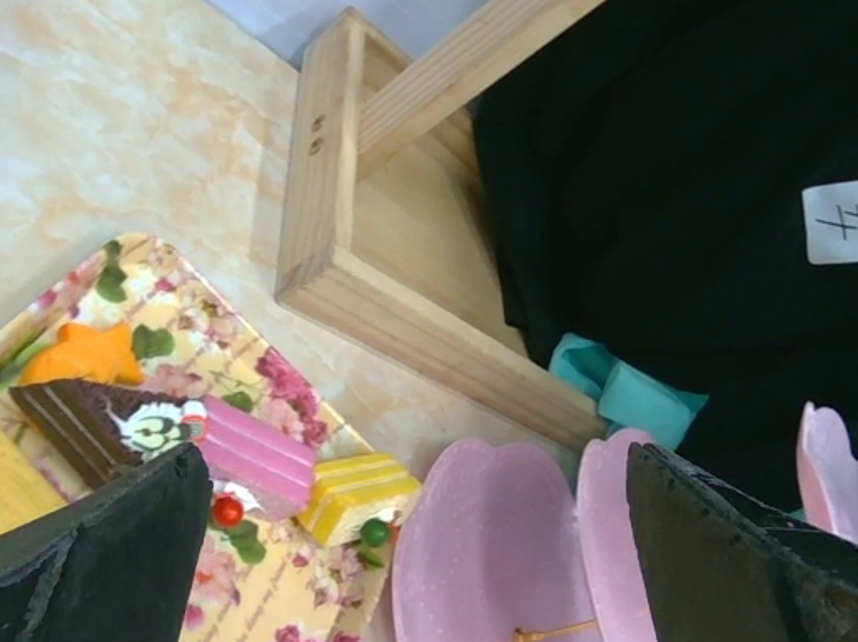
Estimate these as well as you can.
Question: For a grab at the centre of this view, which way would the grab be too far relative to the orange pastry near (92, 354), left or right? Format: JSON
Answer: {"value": "right"}

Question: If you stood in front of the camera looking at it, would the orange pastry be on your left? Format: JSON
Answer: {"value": "no"}

